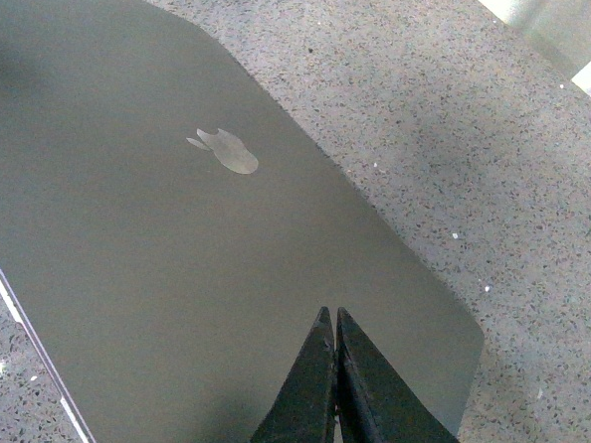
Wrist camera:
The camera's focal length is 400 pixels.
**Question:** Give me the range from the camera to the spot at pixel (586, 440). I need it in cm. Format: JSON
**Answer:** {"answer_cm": 22.9}

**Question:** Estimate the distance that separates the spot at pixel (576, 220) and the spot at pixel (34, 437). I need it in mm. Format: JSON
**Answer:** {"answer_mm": 371}

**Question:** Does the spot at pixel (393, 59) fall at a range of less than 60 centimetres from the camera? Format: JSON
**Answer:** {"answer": true}

